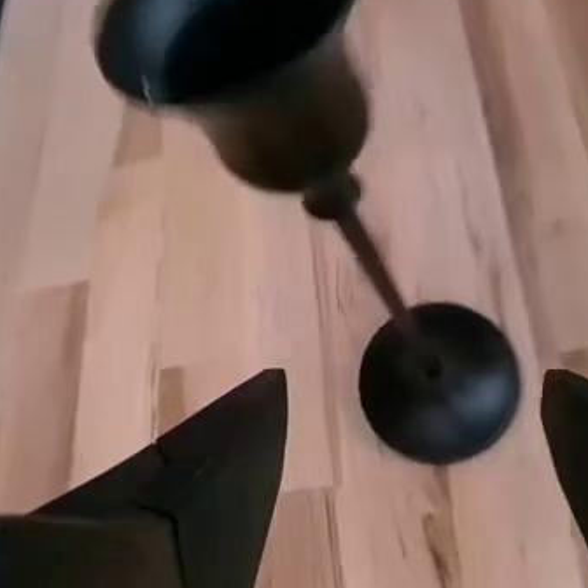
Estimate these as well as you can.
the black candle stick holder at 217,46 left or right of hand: Left
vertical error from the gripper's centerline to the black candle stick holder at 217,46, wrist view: 60 mm up
